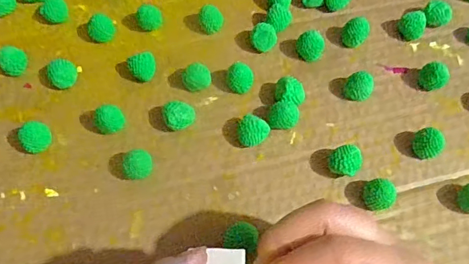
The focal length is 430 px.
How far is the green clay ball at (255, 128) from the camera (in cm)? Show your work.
Opposite edges: (236, 130), (270, 130)
True span: about 2.2 cm
Apparent span = 270 - 236 = 34 px
Distance from the camera = focal length * true span / apparent span = 430 * 2.2 / 34 = 27.8 cm
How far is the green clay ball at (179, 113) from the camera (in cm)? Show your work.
Opposite edges: (162, 115), (196, 116)
True span: about 2.2 cm
Apparent span = sqrt((196 - 162)^2 + (116 - 115)^2) = 34 px
Distance from the camera = focal length * true span / apparent span = 430 * 2.2 / 34 = 27.8 cm
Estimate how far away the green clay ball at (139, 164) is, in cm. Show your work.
Opposite edges: (121, 164), (153, 164)
True span: about 2.0 cm
Apparent span = 153 - 121 = 32 px
Distance from the camera = focal length * true span / apparent span = 430 * 2.0 / 32 = 26.9 cm
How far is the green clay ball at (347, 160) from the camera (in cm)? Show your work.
Opposite edges: (327, 160), (363, 160)
True span: about 2.3 cm
Apparent span = 363 - 327 = 36 px
Distance from the camera = focal length * true span / apparent span = 430 * 2.3 / 36 = 27.5 cm
